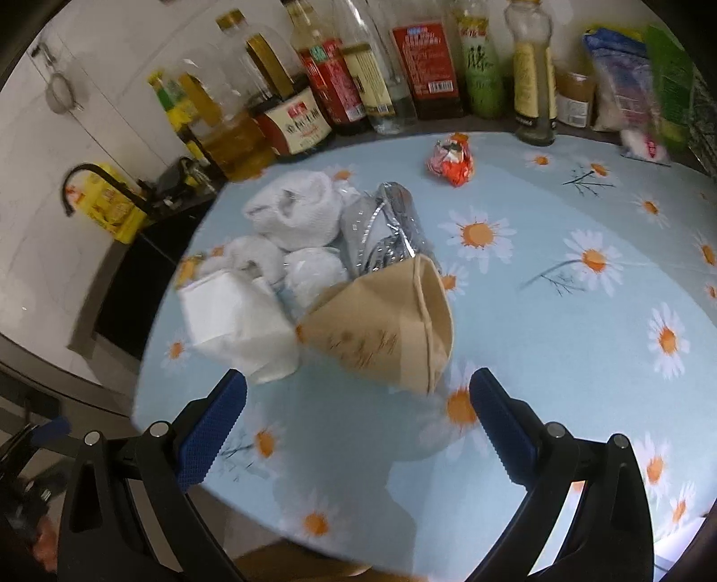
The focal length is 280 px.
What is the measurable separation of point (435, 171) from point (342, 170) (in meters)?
0.12

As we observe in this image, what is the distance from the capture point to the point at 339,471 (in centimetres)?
15.8

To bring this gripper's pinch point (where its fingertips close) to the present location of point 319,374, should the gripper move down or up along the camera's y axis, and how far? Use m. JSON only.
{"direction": "down", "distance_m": 0.021}

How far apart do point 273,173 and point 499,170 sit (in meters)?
0.31

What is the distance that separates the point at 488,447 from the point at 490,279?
11.7cm

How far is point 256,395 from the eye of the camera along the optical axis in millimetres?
208

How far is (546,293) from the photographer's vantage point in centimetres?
16.3

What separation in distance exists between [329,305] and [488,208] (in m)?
0.17

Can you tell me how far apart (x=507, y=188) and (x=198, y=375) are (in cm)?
35.4

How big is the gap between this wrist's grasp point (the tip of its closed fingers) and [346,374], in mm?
65

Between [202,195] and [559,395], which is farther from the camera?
[202,195]

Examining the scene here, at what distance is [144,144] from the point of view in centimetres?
45.3

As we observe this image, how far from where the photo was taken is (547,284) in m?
0.17

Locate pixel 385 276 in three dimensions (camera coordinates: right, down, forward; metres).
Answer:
(0.016, -0.011, 0.144)

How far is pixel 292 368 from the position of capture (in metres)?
0.21

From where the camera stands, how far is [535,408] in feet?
0.44

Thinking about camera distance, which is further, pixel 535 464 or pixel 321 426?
pixel 321 426

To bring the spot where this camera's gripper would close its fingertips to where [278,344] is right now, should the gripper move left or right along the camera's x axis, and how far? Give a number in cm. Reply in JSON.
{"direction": "left", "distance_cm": 5.8}

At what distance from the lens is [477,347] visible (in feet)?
0.55

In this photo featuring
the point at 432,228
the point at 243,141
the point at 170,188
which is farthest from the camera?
the point at 170,188

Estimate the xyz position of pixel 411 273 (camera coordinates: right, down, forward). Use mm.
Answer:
(29, -12, 138)

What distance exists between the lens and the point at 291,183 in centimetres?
18.0

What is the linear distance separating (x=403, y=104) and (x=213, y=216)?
1.059 ft

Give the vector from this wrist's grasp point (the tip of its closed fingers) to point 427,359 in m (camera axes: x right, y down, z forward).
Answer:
(0.039, -0.002, 0.018)

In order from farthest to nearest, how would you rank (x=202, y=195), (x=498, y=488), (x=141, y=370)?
1. (x=202, y=195)
2. (x=141, y=370)
3. (x=498, y=488)

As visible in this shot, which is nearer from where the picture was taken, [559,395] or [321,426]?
[559,395]

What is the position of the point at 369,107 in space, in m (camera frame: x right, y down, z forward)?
(0.017, -0.237, 0.285)
